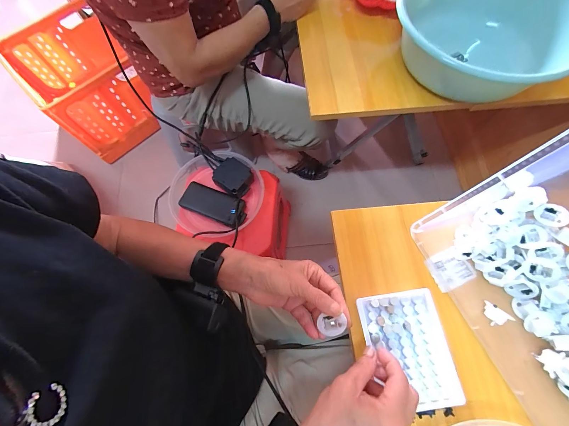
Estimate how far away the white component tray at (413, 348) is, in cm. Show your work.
Edges: (390, 293), (429, 413)
True span across the view ≈ 15.8 cm
Apparent span = sqrt((429 - 390)^2 + (413 - 293)^2) = 126 px
Focal length ≈ 250 px
Depth = focal length * true span / apparent span = 250 * 15.8 / 126 = 31.3 cm
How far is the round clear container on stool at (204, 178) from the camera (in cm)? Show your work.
Edges: (168, 193), (264, 192)
True span across the view ≈ 24.2 cm
Apparent span = sqrt((264 - 168)^2 + (193 - 192)^2) = 96 px
Depth = focal length * true span / apparent span = 250 * 24.2 / 96 = 63.0 cm
